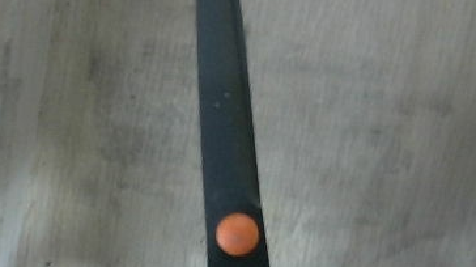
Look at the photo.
Can you estimate how wide the orange pivot rivet actually is?

About 1.0 centimeters across.

What distance separates the orange pivot rivet from the camera?

Estimated at 14.2 centimeters.

